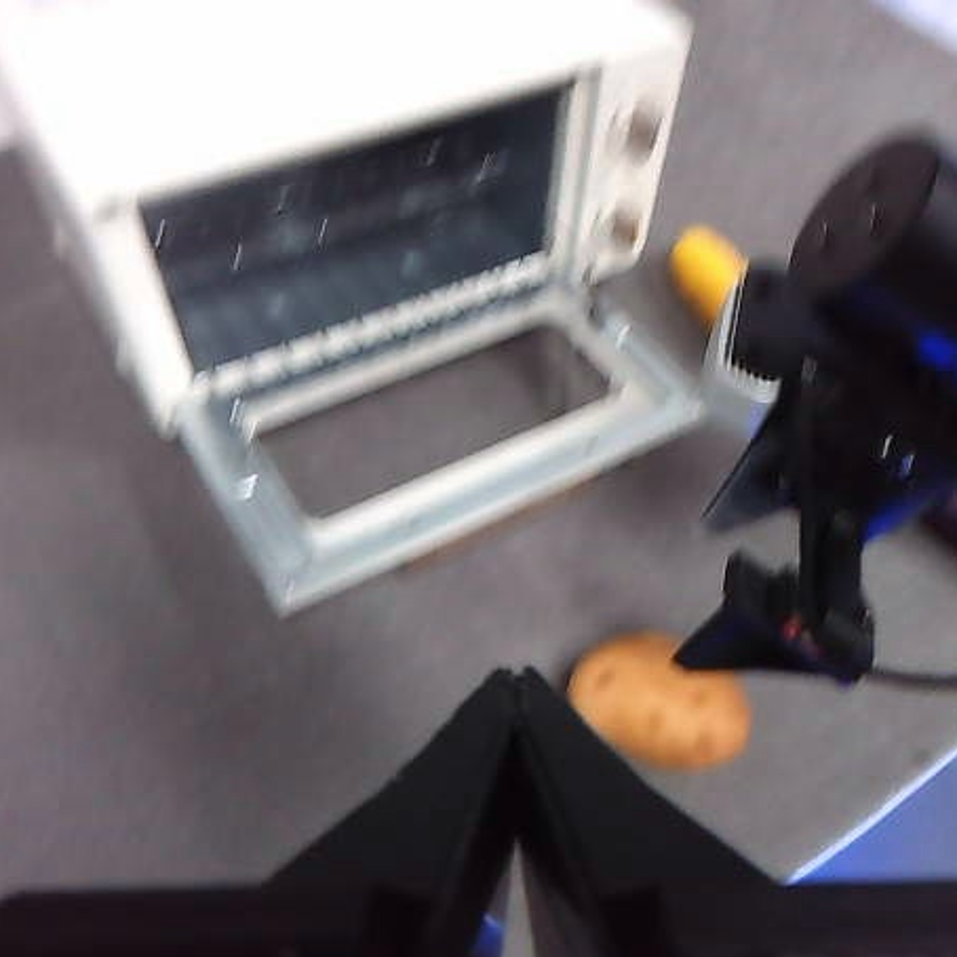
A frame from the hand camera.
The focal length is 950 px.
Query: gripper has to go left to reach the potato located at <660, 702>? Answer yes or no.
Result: No.
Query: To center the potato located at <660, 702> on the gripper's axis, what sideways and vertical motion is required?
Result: It's 76 millimeters right and 199 millimeters down in the gripper's frame.
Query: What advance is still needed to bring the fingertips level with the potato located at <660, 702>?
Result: 325 millimeters from the fingertips.
